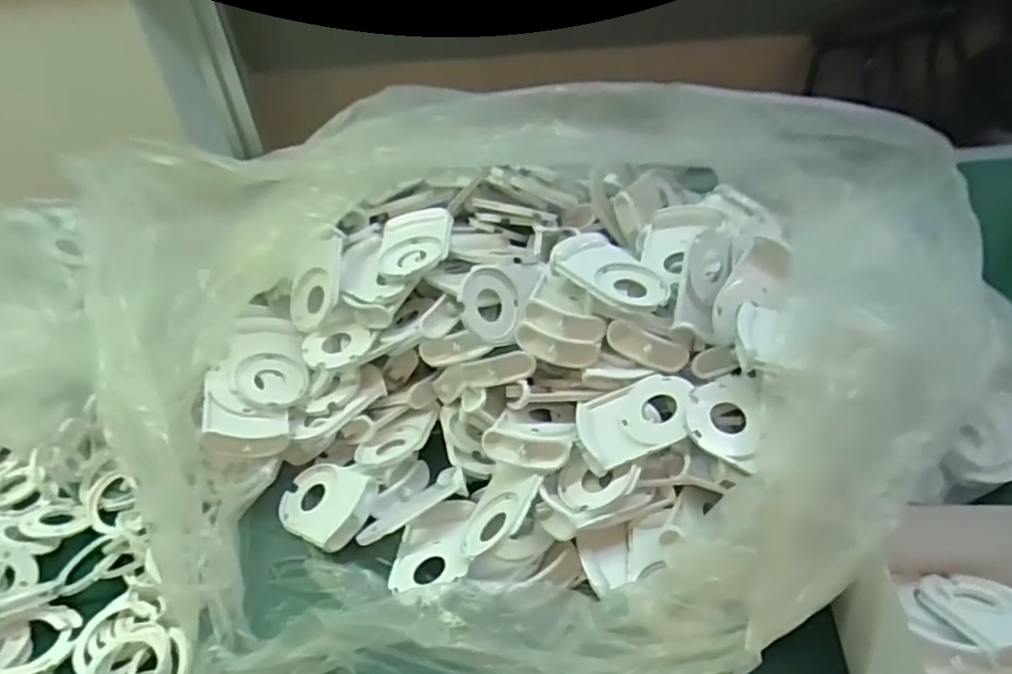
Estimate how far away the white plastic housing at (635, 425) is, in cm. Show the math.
Edges: (578, 436), (694, 387)
Physical size: about 8.3 cm
Size in the image = sqrt((694 - 578)^2 + (436 - 387)^2) = 126 px
Focal length: about 630 px
Depth = focal length * physical size / size in the image = 630 * 8.3 / 126 = 41.5 cm
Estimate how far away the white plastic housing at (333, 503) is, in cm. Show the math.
Edges: (352, 467), (311, 543)
Physical size: about 6.4 cm
Size in the image = sqrt((352 - 311)^2 + (543 - 467)^2) = 86 px
Depth = focal length * physical size / size in the image = 630 * 6.4 / 86 = 46.9 cm
